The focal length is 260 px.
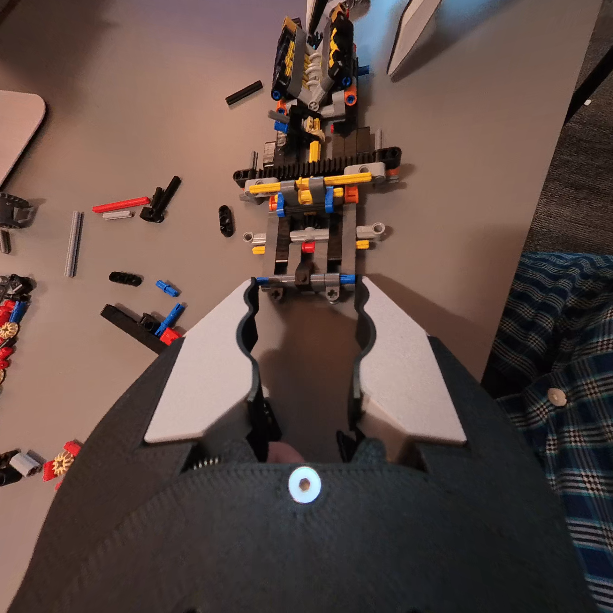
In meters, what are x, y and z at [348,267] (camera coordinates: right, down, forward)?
(0.024, -0.022, 0.144)

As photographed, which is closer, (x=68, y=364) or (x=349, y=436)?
(x=349, y=436)

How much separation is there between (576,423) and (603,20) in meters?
1.82

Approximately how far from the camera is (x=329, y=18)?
0.18m

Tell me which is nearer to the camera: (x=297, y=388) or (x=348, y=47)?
(x=297, y=388)

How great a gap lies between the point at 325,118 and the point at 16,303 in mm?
259

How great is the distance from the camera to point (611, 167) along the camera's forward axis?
879 millimetres

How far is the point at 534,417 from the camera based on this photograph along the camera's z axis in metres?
0.16

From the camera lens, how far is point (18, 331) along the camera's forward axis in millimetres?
188

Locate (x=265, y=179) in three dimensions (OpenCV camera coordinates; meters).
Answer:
(-0.025, -0.079, 0.159)

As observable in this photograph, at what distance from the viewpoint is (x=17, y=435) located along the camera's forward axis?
0.17 m

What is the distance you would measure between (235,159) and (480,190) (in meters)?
0.17

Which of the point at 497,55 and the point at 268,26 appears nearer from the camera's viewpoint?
the point at 497,55

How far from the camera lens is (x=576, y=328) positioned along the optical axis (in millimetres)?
181

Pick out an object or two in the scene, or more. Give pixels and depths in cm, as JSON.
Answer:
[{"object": "blue pin", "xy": [167, 287], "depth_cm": 16.9}, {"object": "black toothed rack", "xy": [315, 166], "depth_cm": 15.6}, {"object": "red axle", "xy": [121, 204], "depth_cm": 19.6}, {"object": "desk", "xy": [166, 99], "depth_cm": 22.2}, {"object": "partly built Lego chassis", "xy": [310, 185], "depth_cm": 13.7}]

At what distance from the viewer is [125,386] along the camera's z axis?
0.16m

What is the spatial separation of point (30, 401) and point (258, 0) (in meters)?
0.37

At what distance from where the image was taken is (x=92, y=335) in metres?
0.18
